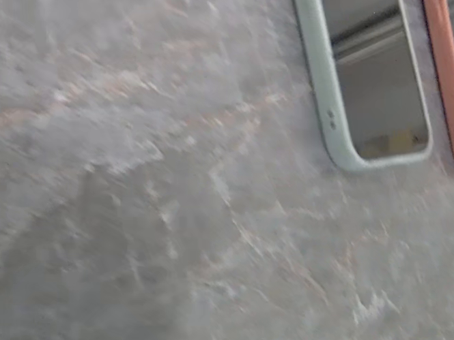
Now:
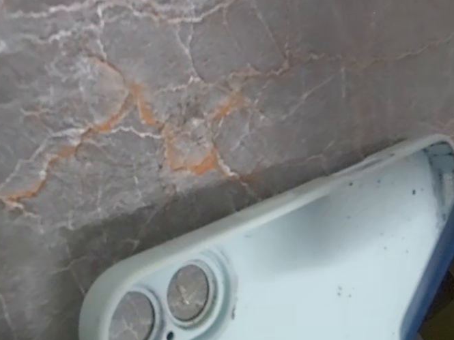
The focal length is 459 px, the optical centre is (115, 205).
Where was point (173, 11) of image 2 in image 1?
out of view
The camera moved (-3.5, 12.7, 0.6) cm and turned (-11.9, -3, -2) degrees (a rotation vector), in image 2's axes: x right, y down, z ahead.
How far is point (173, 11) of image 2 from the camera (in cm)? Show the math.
Match in image 1: out of view, so can't triangulate
Depth ≈ 11.2 cm
